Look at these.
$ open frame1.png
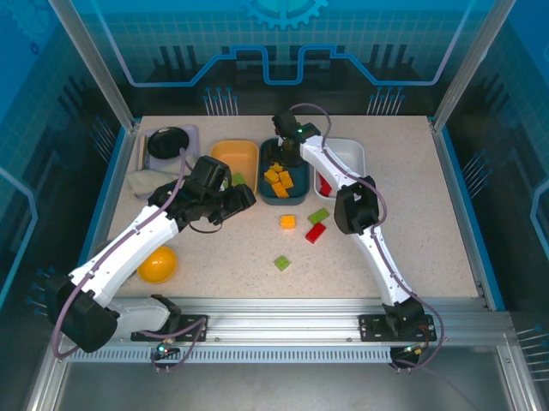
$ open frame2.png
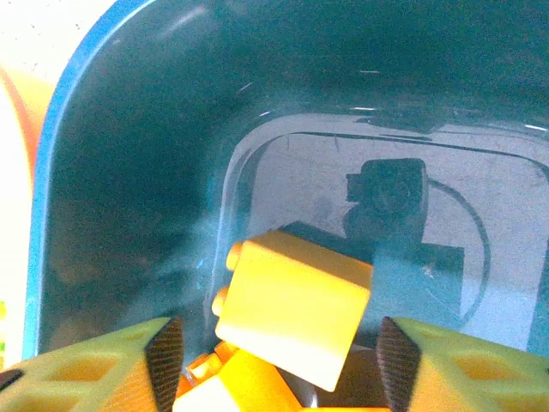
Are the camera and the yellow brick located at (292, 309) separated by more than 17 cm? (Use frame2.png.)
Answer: No
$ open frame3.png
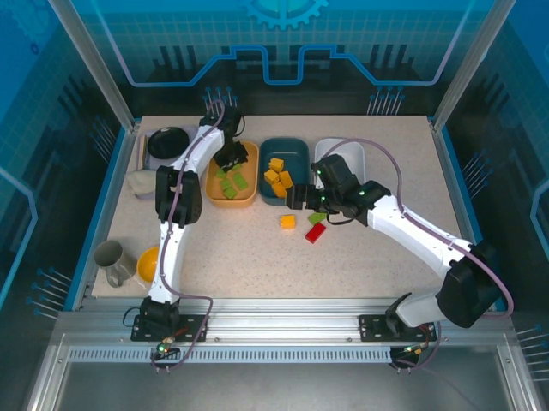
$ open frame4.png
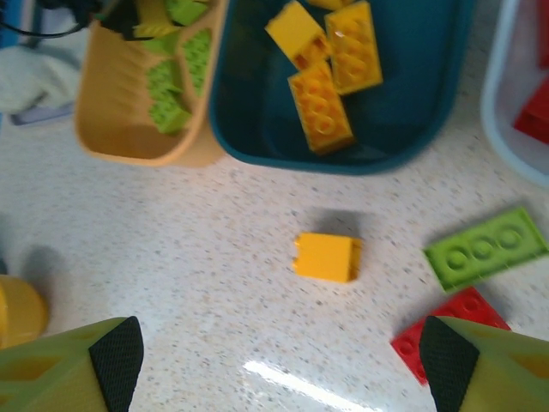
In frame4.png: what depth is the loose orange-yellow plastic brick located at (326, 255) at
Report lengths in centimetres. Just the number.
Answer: 23.2
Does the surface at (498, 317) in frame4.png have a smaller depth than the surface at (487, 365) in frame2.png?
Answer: No
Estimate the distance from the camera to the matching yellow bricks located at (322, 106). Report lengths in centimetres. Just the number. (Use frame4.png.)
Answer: 25.1
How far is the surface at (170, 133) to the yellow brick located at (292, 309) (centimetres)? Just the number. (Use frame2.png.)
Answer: 6.2
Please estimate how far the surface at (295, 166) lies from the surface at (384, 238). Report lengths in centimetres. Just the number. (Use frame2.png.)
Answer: 4.1
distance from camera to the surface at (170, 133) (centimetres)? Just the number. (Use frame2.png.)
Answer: 9.9
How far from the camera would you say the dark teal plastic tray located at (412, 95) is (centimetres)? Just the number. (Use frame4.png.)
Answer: 24.5
